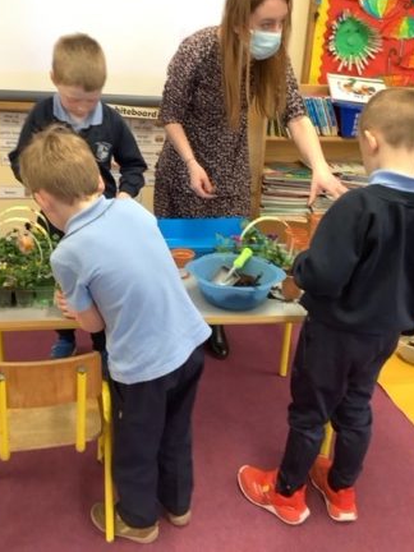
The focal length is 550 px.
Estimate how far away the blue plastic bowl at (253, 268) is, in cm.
156.0
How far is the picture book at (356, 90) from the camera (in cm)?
282.6
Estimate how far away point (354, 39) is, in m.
2.898
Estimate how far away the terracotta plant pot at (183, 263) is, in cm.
173.4
